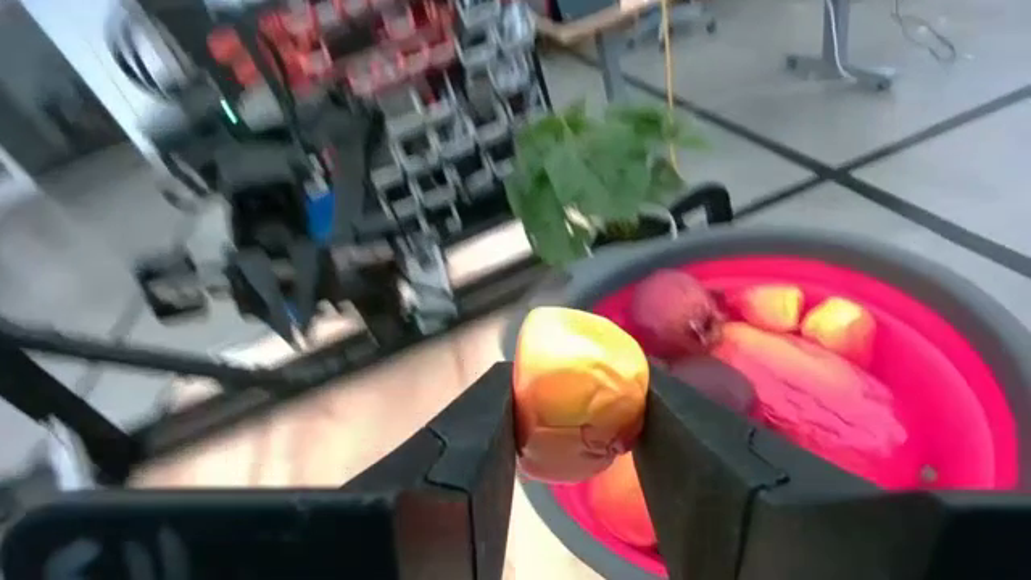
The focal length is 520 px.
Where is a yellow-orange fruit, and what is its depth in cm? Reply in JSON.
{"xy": [577, 387], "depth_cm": 8.8}
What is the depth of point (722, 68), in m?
3.257
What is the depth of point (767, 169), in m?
2.292
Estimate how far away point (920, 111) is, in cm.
221.5
